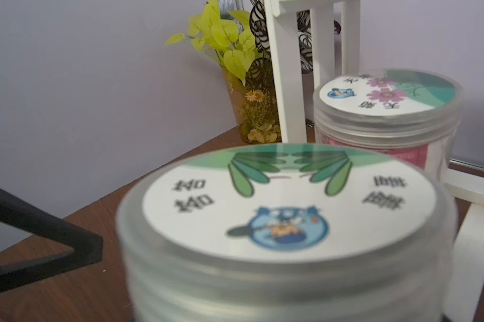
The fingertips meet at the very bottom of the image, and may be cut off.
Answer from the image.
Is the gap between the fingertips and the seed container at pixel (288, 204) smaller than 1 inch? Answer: no
